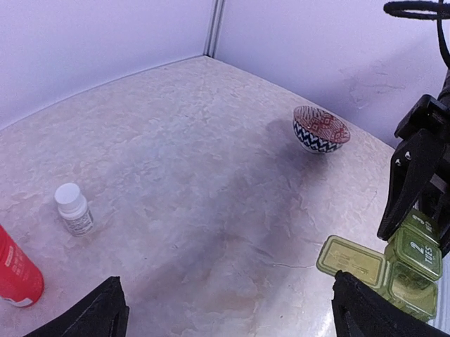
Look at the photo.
On which side should I place a label so it stays clear of the red bottle located at (21, 277), left or right?
a: right
b: left
a
Which way must the camera pan, right or left, for the red bottle located at (21, 277) to arrive at the middle of the frame?
a: right
b: left
b
In the camera's view, shifting the gripper which way, right or left, would narrow the sideways gap to the small white bottle located at (74, 210)?
a: left
b: right
a
